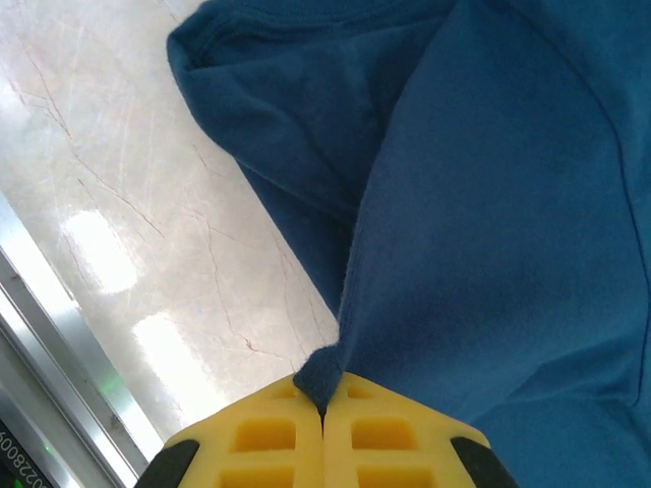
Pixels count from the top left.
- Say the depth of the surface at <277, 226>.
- 16.7 cm
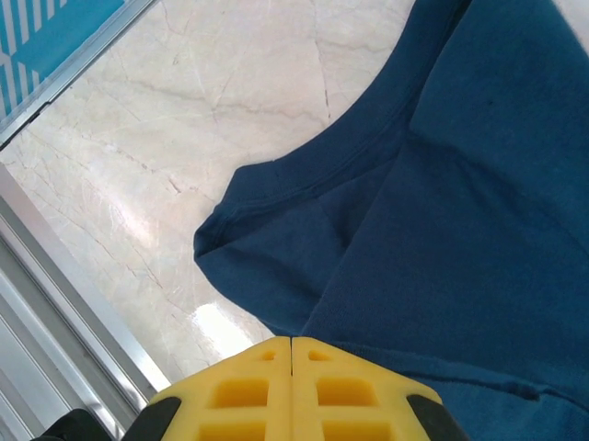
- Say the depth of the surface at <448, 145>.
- 18.9 cm
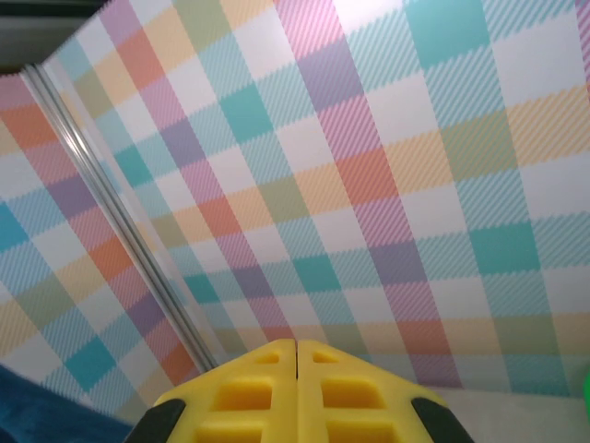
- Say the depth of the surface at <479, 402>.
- 67.7 cm
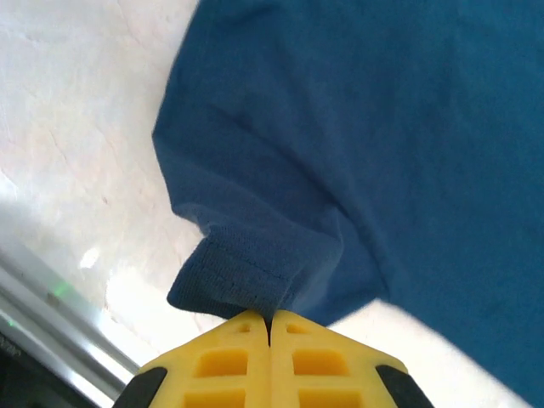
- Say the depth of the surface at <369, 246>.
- 23.5 cm
